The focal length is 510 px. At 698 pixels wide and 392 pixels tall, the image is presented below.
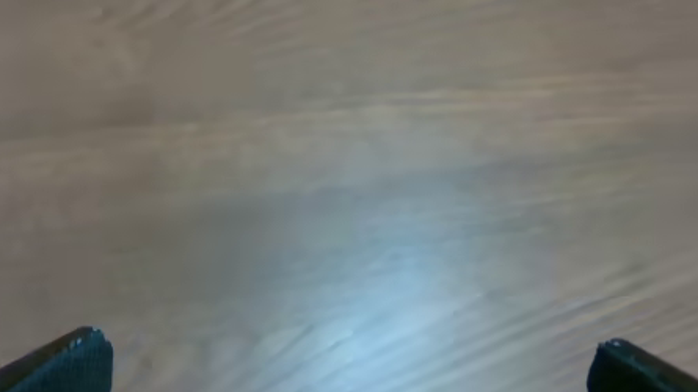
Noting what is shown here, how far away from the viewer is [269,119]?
37.3 centimetres

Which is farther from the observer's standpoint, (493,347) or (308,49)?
(308,49)

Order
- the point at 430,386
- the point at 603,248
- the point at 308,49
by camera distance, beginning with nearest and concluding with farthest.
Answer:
the point at 430,386 < the point at 603,248 < the point at 308,49

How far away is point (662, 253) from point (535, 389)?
138 mm

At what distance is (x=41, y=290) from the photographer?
307 millimetres

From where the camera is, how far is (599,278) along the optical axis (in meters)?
0.337

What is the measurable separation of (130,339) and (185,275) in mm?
47

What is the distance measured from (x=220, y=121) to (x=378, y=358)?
198mm

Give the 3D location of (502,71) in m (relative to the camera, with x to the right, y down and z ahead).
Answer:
(0.126, -0.102, 0.411)

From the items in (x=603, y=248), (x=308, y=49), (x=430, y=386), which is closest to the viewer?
(x=430, y=386)

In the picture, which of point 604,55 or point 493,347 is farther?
point 604,55

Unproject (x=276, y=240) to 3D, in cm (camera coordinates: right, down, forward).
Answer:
(-4.7, 2.9, 33.3)

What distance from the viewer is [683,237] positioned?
0.356m

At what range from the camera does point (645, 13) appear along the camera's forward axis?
1.494 ft

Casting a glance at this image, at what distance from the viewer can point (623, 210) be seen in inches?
14.24

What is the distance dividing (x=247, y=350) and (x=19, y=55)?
28.6cm

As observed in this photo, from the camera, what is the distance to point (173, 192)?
34.2 centimetres

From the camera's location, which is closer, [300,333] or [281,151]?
[300,333]

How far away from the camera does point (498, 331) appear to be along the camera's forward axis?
1.040ft

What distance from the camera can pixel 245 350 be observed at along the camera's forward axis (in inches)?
11.87

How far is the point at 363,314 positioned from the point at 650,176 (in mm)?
241

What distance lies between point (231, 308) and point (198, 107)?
152 mm

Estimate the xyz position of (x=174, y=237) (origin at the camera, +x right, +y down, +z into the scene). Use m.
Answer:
(-0.112, 0.026, 0.328)
